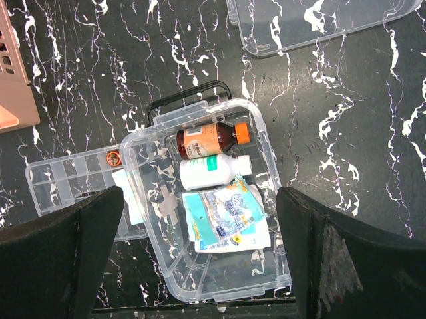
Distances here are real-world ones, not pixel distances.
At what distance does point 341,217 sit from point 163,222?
27.1 centimetres

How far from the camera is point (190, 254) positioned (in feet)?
1.28

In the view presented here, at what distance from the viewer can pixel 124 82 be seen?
1.344ft

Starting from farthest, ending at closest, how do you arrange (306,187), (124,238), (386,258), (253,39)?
(124,238)
(306,187)
(253,39)
(386,258)

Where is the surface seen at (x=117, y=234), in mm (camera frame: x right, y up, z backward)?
(-168, -128, -457)

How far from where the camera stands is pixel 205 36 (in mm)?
376

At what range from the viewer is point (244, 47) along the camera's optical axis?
0.36 metres

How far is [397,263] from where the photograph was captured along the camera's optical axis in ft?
0.18

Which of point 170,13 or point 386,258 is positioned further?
point 170,13

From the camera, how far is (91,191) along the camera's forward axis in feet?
1.48

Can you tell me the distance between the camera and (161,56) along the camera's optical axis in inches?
15.44

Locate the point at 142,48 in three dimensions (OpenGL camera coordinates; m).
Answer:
(-0.107, 0.172, -0.395)

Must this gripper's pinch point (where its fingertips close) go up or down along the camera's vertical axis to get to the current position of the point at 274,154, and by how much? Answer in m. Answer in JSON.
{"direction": "up", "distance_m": 0.027}

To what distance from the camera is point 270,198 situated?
1.316 feet

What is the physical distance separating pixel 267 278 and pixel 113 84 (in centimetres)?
36.1

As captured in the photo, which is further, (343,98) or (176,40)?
(176,40)

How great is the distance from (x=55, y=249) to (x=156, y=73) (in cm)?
35.8

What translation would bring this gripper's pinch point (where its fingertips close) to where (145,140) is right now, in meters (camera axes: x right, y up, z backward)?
(-0.075, 0.043, -0.172)

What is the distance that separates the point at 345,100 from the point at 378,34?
8.9 centimetres

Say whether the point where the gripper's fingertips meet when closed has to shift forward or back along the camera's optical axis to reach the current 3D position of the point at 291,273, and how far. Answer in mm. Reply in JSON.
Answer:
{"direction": "back", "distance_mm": 25}

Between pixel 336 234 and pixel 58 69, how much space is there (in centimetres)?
48.4

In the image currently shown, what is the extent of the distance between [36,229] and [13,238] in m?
0.01

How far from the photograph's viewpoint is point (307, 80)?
36.3cm

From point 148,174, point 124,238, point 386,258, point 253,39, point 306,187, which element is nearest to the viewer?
point 386,258

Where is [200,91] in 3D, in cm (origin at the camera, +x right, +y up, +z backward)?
(-1.5, 8.4, -31.0)

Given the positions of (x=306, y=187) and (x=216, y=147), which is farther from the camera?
(x=306, y=187)

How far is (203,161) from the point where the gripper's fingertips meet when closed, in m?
0.22
